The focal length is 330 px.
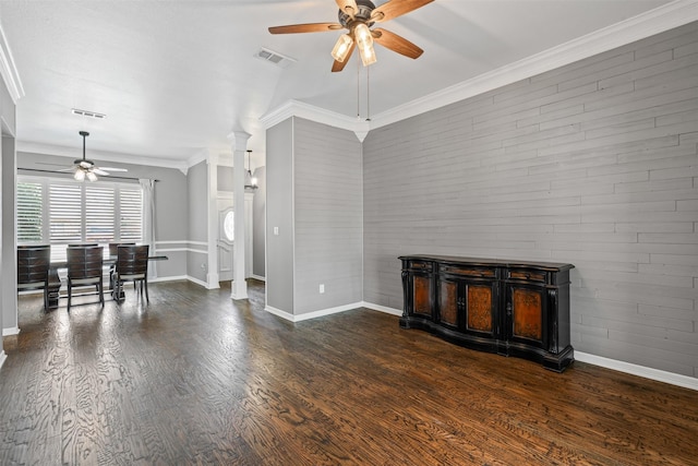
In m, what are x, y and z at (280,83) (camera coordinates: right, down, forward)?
(-0.82, -1.80, 3.94)

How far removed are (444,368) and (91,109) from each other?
5729 mm

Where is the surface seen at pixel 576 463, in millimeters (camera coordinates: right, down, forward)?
(1242, 1257, 1791)

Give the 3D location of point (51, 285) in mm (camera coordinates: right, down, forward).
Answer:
(-4801, 846, 5297)

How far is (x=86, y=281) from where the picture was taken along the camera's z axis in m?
5.46

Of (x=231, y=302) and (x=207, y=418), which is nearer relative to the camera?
(x=207, y=418)

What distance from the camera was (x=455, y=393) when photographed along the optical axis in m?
2.57

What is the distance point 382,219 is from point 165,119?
3.78 m

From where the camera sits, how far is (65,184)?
696cm

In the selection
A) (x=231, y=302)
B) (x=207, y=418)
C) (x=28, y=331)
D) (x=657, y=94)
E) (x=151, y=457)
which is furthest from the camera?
(x=231, y=302)

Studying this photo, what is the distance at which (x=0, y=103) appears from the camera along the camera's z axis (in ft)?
10.3

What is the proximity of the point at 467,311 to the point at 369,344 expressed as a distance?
1135mm

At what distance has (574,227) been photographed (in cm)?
322

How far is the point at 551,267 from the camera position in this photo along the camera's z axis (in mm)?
2963

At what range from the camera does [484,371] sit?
2967 mm

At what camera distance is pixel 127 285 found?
7.64 metres

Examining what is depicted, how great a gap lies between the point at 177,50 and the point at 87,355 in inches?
126

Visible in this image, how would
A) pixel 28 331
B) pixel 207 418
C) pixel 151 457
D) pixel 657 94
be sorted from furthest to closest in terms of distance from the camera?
pixel 28 331 → pixel 657 94 → pixel 207 418 → pixel 151 457

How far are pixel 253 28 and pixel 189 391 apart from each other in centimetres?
310

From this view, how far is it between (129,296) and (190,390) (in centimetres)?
480

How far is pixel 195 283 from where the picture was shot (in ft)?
25.9

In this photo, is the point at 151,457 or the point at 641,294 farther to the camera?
the point at 641,294

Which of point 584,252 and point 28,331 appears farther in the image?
point 28,331
